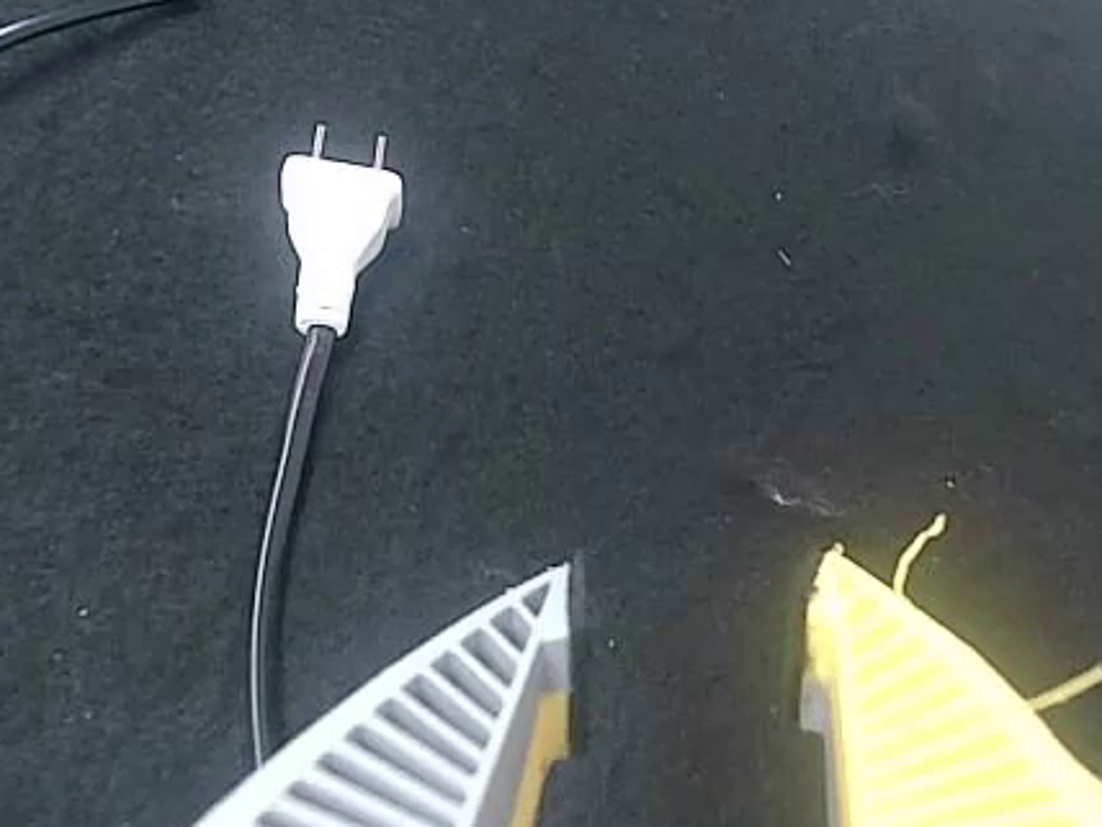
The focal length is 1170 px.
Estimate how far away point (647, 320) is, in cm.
25.1
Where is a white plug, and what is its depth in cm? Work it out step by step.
Pixel: (343, 204)
Edge pixels: (289, 229), (390, 229)
Apparent size = 390 - 289 = 101 px
Physical size ≈ 1.9 cm
Distance from the camera = focal length · physical size / apparent size = 1170 · 1.9 / 101 = 22.0 cm
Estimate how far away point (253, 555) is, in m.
0.197
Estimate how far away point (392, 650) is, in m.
0.194
